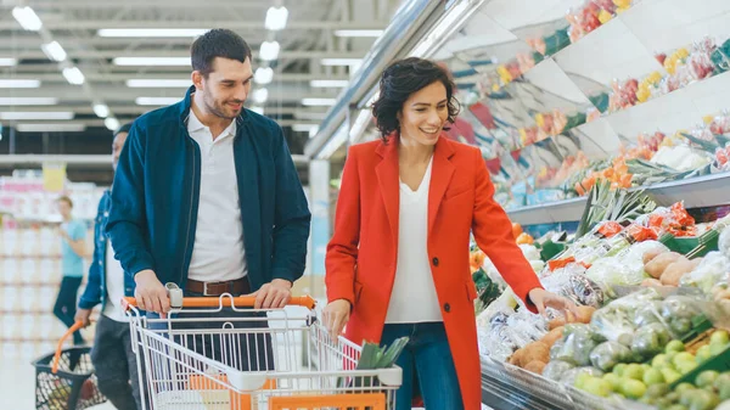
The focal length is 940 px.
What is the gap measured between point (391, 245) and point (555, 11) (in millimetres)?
2446

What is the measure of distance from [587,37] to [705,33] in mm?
717

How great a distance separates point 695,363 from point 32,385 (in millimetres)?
8009

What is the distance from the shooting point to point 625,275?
321 cm

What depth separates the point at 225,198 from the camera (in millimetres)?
2773

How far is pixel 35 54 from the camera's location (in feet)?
53.8

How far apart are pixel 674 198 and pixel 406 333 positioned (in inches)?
65.9

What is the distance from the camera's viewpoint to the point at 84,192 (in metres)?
16.8

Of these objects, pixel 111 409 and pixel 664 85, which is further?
pixel 111 409

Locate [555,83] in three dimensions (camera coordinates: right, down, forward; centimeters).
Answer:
(101, -64, 497)

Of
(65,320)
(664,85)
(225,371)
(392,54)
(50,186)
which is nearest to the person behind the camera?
(225,371)

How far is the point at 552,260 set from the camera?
3783mm

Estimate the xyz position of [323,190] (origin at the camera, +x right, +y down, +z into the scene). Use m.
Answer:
(-0.49, -0.17, 11.00)

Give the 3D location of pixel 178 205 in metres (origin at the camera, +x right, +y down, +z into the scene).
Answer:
(-0.54, 0.00, 2.71)

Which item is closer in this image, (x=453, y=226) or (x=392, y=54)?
(x=453, y=226)

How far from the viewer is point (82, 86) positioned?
63.2ft

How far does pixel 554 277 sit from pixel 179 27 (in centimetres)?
1029

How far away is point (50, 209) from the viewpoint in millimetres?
16859

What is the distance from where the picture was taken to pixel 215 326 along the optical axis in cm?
279

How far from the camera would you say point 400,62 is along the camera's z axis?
8.21 ft

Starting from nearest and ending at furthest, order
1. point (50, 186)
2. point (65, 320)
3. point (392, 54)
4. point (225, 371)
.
point (225, 371) < point (392, 54) < point (65, 320) < point (50, 186)

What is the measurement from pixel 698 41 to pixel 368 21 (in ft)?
31.6
